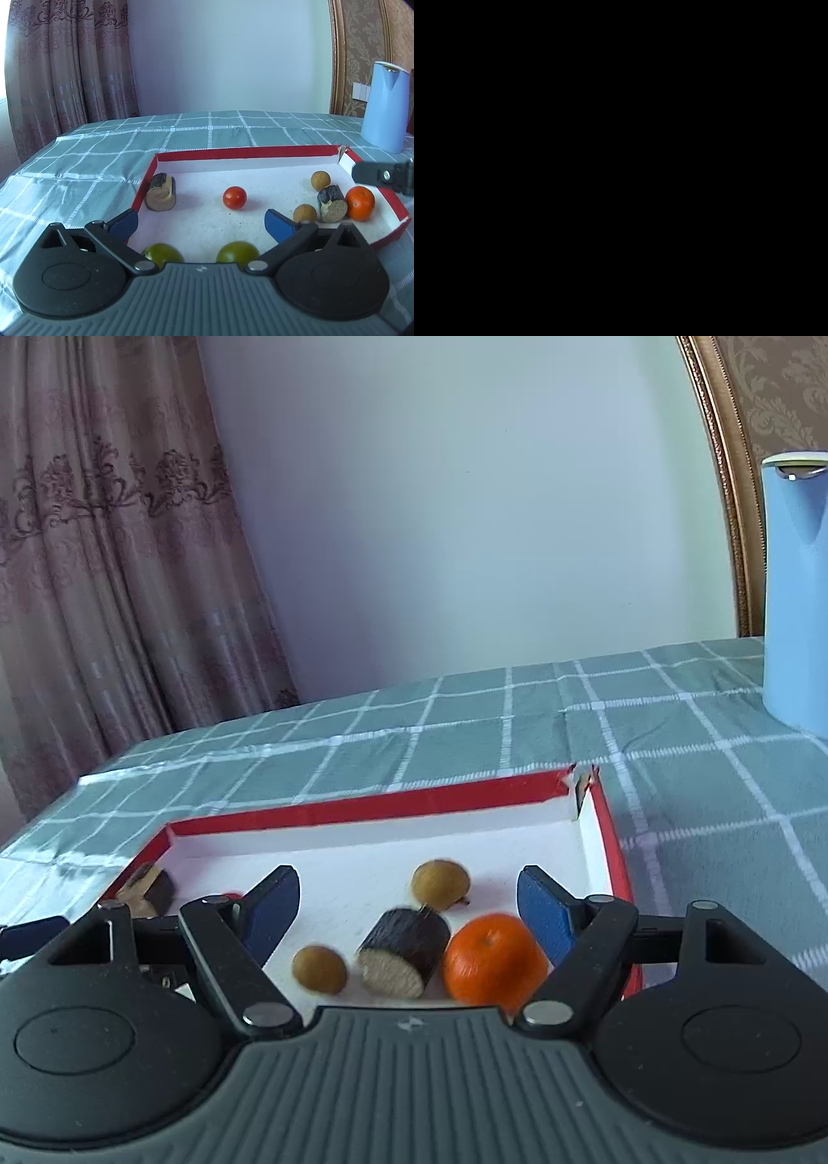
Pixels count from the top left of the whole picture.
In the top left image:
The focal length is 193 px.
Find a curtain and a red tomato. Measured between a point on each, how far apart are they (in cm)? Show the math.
Curtain: at (70, 77), depth ≈ 68.2 cm
Red tomato: at (235, 198), depth ≈ 20.4 cm
Difference across the image ≈ 78.5 cm
Depth difference = 68.2 - 20.4 = 47.8 cm
Distance = sqrt(difference across the image^2 + depth difference^2) = sqrt(78.5^2 + 47.8^2) = 91.9 cm
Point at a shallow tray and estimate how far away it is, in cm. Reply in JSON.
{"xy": [243, 153], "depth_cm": 27.9}
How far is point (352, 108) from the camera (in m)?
0.763
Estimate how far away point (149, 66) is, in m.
1.108
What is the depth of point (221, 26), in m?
0.883
